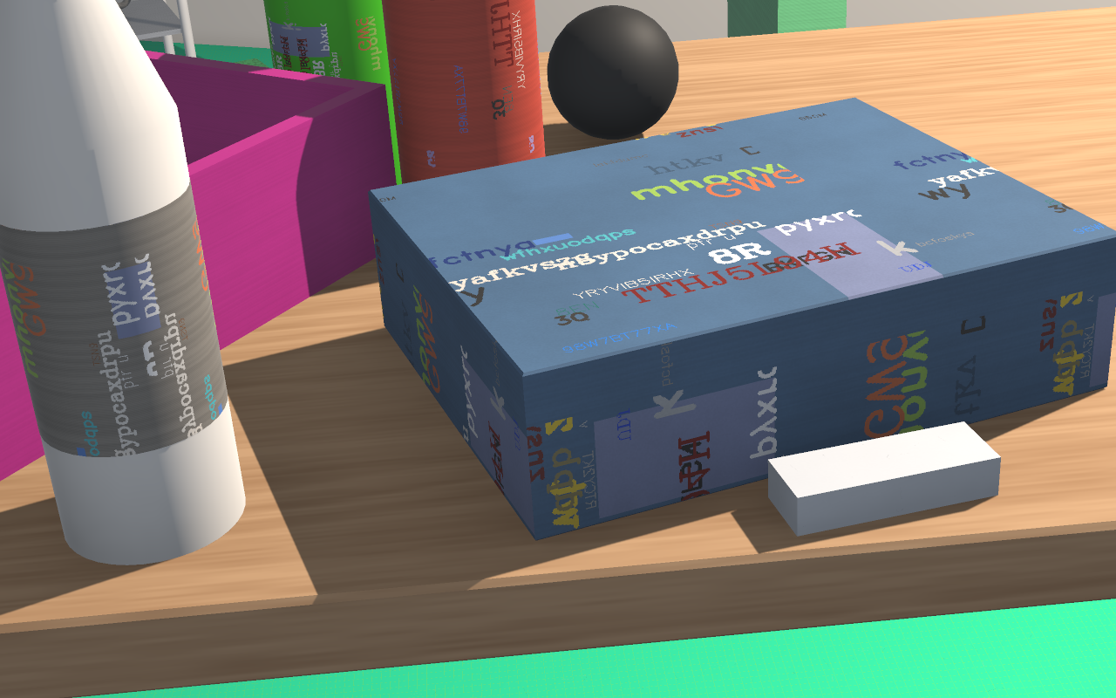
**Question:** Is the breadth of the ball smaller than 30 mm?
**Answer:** no

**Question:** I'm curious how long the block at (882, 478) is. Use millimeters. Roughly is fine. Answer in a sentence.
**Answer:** Measured end to end, the block at (882, 478) is approximately 74 mm.

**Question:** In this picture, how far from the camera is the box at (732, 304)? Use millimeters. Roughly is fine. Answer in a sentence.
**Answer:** Relative to the camera, the box at (732, 304) sits at a depth of 512 mm.

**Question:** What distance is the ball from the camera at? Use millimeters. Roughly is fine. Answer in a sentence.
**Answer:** In camera coordinates, the ball has a depth of 796 mm.

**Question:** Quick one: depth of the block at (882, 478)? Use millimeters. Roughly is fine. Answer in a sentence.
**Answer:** The distance from the camera to the block at (882, 478) is 499 mm.

